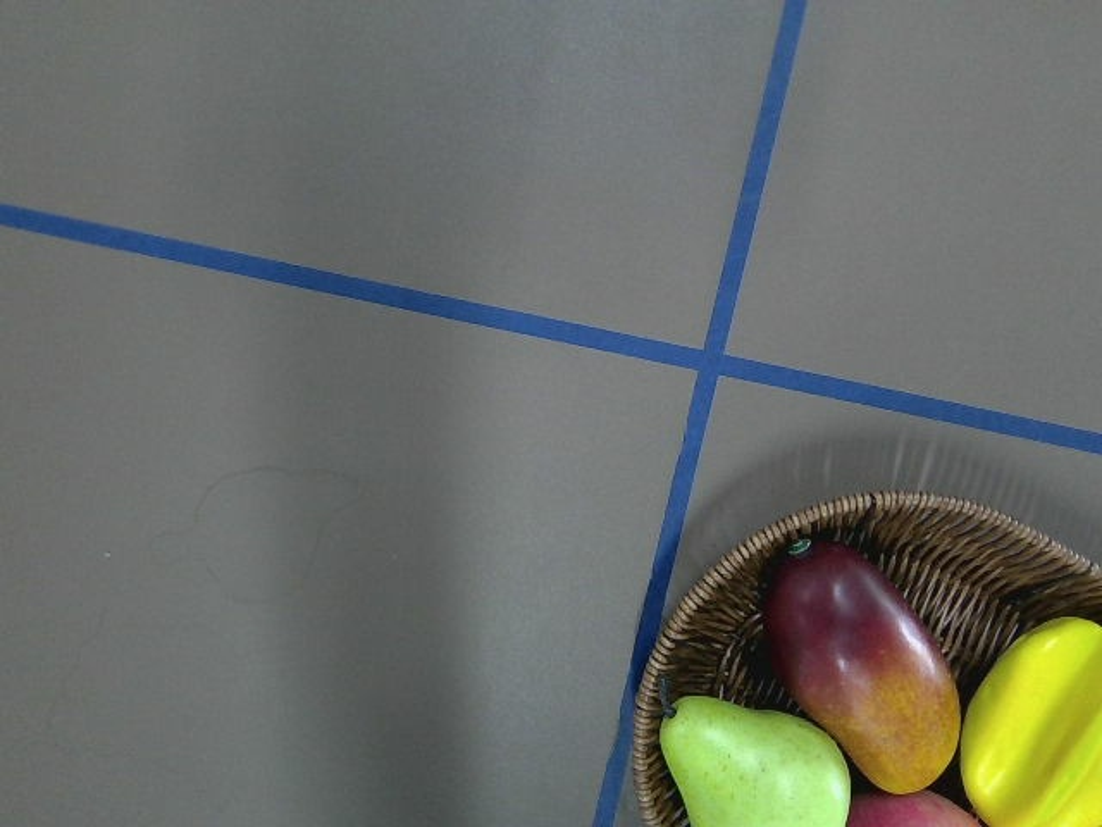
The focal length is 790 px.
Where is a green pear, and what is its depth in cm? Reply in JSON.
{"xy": [748, 767], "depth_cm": 33.1}
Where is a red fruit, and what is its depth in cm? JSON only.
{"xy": [858, 662], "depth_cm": 33.5}
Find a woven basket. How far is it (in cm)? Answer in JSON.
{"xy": [982, 576], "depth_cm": 38.1}
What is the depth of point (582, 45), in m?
0.364
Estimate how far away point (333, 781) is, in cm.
40.2
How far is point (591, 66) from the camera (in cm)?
36.5
